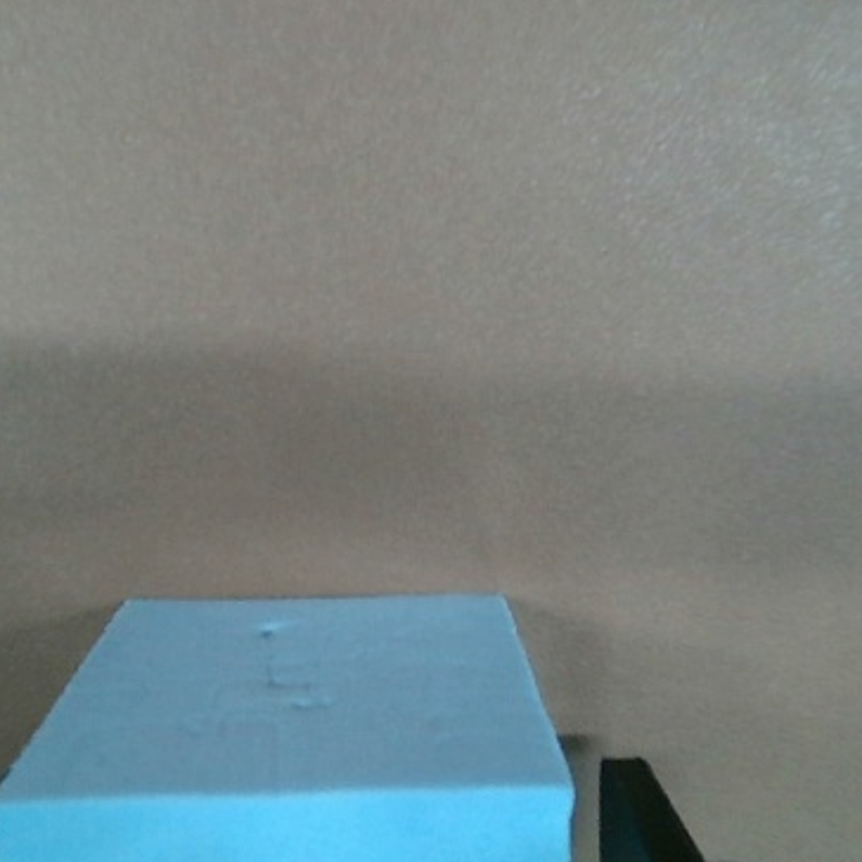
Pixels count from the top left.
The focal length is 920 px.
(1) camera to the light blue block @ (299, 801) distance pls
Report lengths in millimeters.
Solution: 92 mm
